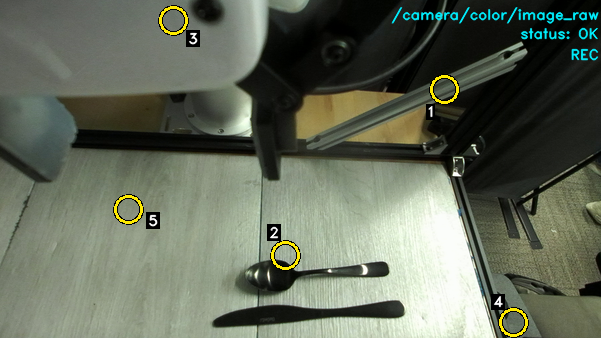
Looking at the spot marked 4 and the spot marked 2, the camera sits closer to the spot marked 2.
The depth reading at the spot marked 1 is 43.1 centimeters.
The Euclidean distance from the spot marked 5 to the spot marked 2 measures 22.3 centimeters.
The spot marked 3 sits 6.8 centimeters from the camera.
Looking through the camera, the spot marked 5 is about 45.9 centimeters away.
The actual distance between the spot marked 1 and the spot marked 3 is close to 42.4 centimeters.
